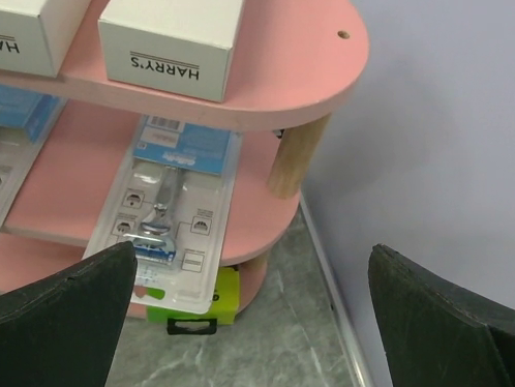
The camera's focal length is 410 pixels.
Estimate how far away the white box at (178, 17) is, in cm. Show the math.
Physical size ≈ 5.6 cm
Edges: (109, 2), (238, 30)
Size in pixels = √((238 − 109)² + (30 − 2)²) = 132 px
Depth = focal length × physical size ÷ size in pixels = 410 × 5.6 ÷ 132 = 17.4 cm
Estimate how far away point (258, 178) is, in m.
0.39
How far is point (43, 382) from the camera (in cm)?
9.0
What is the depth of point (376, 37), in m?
0.47
